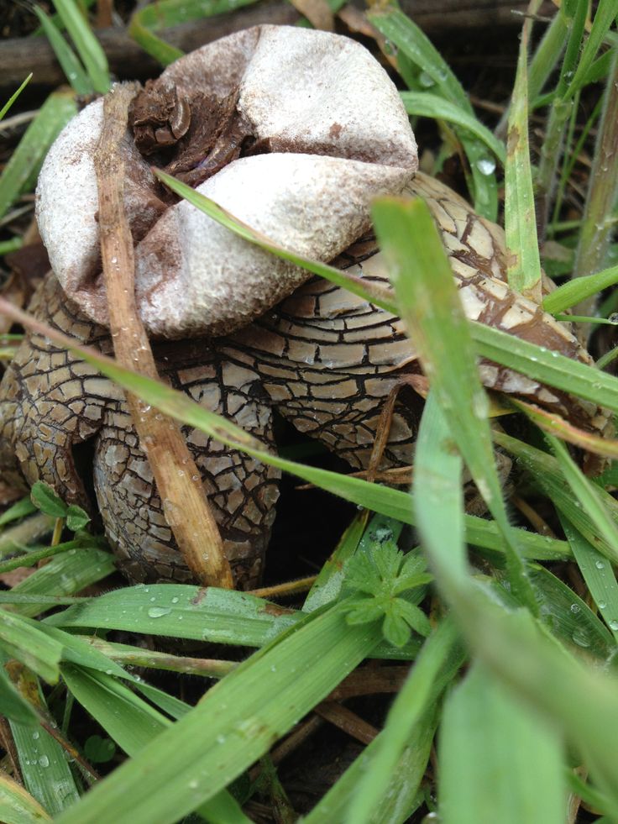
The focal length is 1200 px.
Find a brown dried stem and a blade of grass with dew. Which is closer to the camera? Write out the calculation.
Brown dried stem: at (140, 357), depth ~ 12.5 cm
Blade of grass with dew: at (446, 353), depth ~ 10.4 cm
Comparison: 10.4 < 12.5
Closer: blade of grass with dew
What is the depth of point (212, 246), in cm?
12.3
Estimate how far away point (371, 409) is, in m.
0.130
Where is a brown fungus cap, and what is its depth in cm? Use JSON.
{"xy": [272, 187], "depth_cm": 12.2}
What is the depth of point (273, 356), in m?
0.131
